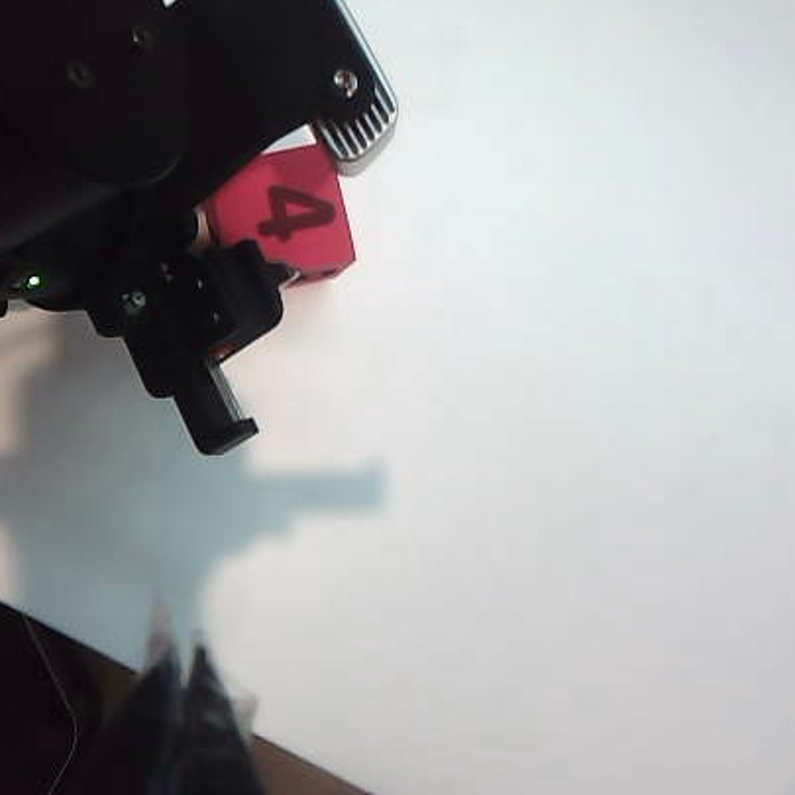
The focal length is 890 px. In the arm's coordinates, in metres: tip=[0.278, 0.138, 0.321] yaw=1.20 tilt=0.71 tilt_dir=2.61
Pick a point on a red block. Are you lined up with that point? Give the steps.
Red block: pixel (283, 205)
Where the gripper would land if lowered vertically: (156, 506)
Gap right in the image ≈ 0.044 m
Gap up in the image ≈ 0.119 m
Image right, in the arm's axes = (cos(yaw), sin(yaw)) = (cos(1.20), sin(1.20)) = (0.362, 0.932)
Image up, in the arm's axes = (-sin(yaw), cos(yaw)) = (-0.932, 0.362)
Move = gap right × image right + gap up × image up = 0.044 × (0.362, 0.932) + 0.119 × (-0.932, 0.362) = (-0.095, 0.084) m
Goal = tip + move = (0.278, 0.138) + (-0.095, 0.084) = (0.183, 0.222) m
Distance to move = √((-0.095)² + 0.084²) = 0.127 m
Lined up (within 0.02 m)? 0.127 ≥ 0.02, so no
